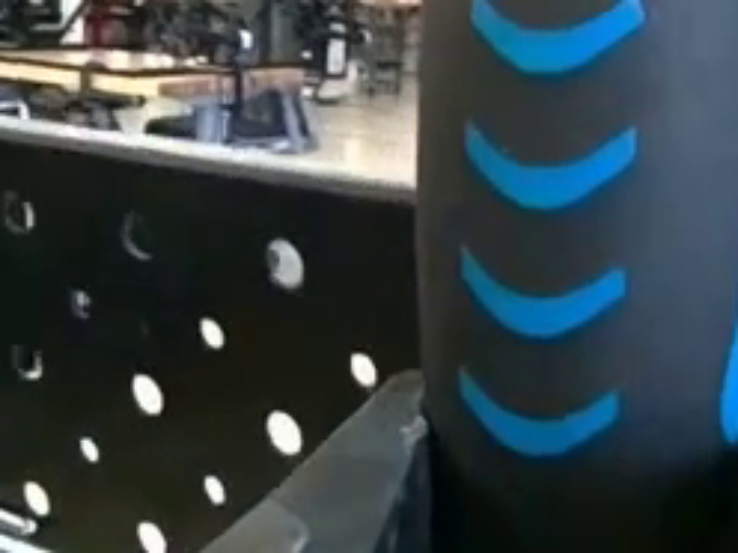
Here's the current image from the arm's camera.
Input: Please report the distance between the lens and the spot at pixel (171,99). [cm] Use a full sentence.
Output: Along the camera's viewing axis, the spot at pixel (171,99) is 324.0 centimetres out.
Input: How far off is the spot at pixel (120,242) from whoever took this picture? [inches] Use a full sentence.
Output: In camera coordinates, the spot at pixel (120,242) has a depth of 5.6 inches.
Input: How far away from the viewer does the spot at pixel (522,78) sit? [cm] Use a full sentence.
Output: From where the picture was taken, the spot at pixel (522,78) is about 7.5 centimetres away.
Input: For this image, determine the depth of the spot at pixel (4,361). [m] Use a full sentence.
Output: Relative to the camera, the spot at pixel (4,361) sits at a depth of 0.161 metres.
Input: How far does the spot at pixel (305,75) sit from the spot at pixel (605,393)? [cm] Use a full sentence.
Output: distance from the spot at pixel (605,393) to the spot at pixel (305,75) is roughly 369.9 centimetres
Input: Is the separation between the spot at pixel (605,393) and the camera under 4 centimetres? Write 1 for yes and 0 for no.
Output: 0
